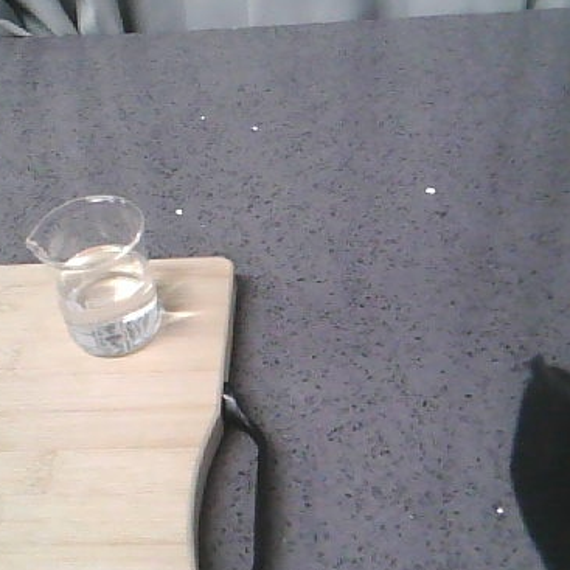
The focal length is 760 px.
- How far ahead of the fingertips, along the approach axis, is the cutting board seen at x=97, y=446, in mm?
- Approximately 164 millimeters.
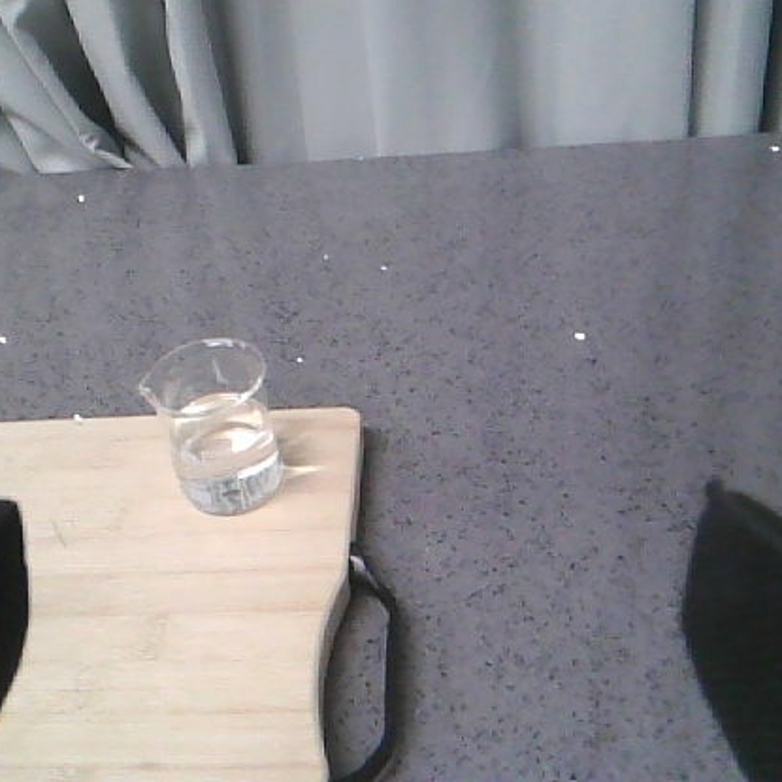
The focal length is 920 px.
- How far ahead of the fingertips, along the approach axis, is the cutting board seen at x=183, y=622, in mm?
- Approximately 186 millimeters.
